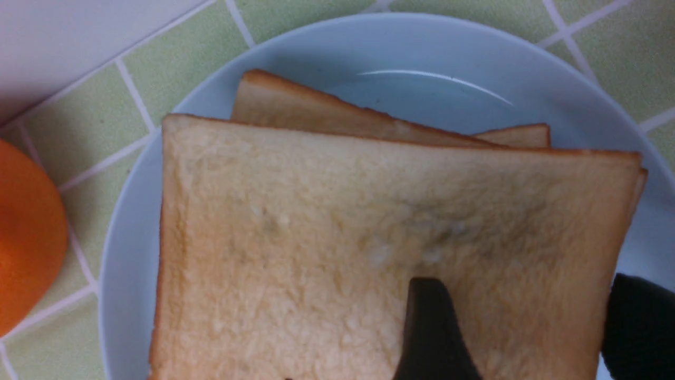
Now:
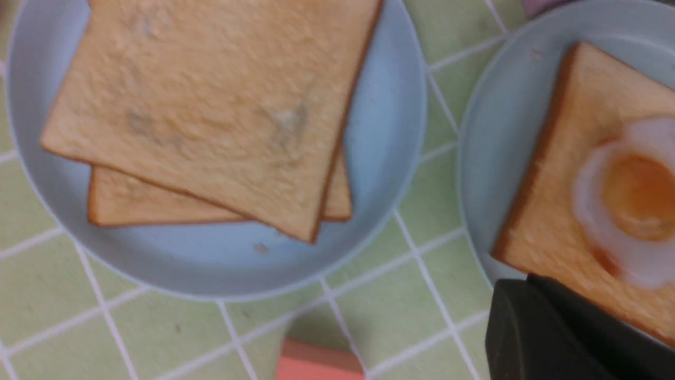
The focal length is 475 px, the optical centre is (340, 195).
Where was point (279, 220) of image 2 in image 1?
out of view
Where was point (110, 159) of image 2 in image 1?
out of view
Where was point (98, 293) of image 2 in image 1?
out of view
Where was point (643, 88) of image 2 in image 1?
out of view
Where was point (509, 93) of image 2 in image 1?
out of view
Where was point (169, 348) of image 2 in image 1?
out of view
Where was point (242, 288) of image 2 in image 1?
out of view
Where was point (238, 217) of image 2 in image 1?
out of view
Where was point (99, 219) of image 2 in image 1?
out of view
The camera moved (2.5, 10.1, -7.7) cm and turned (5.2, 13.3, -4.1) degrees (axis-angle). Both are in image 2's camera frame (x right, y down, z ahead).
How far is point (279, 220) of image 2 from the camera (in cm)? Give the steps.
Match in image 1: out of view, so can't triangulate
Depth ≈ 20.0 cm
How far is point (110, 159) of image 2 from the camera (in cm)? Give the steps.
Match in image 1: out of view, so can't triangulate
Depth ≈ 19.7 cm
